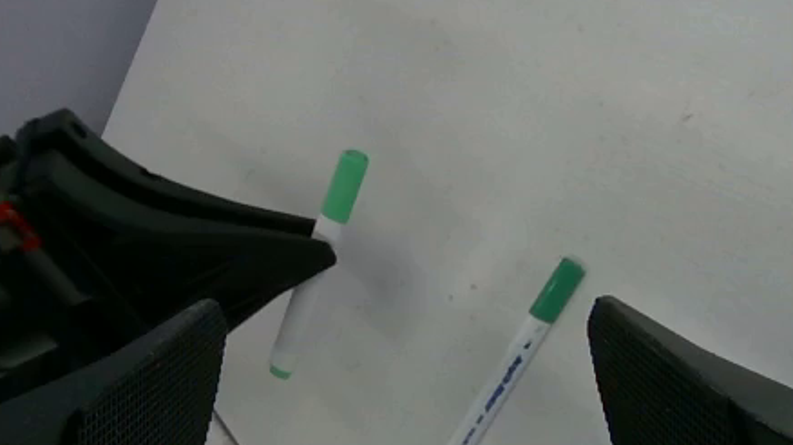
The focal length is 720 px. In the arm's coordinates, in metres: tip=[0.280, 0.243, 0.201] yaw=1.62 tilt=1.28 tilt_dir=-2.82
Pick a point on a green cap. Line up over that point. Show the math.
Green cap: at (567, 277)
Going straight down, the gripper lands at: (723, 354)
Gap right in the image ≈ -0.063 m
Gap up in the image ≈ 0.039 m
Image right, in the arm's axes = (cos(yaw), sin(yaw)) = (cos(1.62), sin(1.62)) = (-0.049, 0.999)
Image up, in the arm's axes = (-sin(yaw), cos(yaw)) = (-0.999, -0.049)
Move = gap right × image right + gap up × image up = -0.063 × (-0.049, 0.999) + 0.039 × (-0.999, -0.049) = (-0.036, -0.065) m
Goal = tip + move = (0.280, 0.243) + (-0.036, -0.065) = (0.244, 0.178) m
Length of the move = √((-0.036)² + (-0.065)²) = 0.074 m
Lined up to begin with (within 0.02 m)? 0.074 ≥ 0.02, so no
